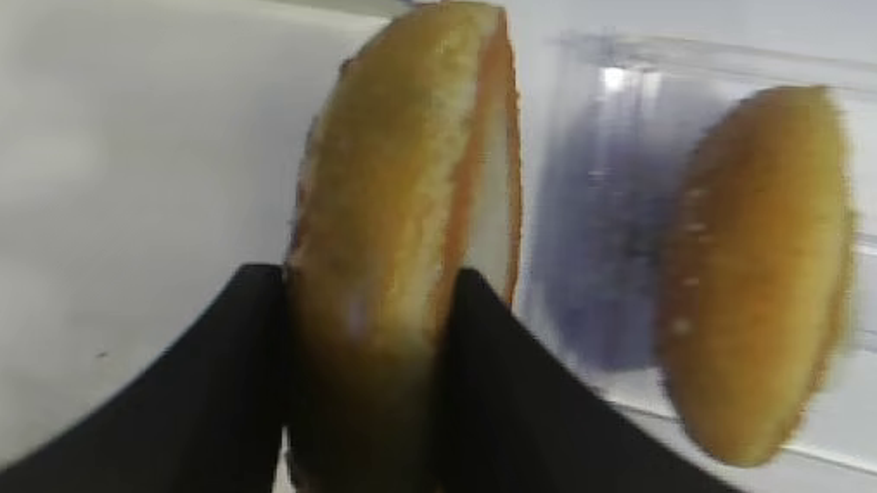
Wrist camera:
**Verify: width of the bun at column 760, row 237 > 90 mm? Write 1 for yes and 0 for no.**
0

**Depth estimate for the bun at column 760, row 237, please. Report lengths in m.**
Approximately 0.175 m.

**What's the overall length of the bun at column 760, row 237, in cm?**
I'd put the bun at column 760, row 237 at 8.5 cm.

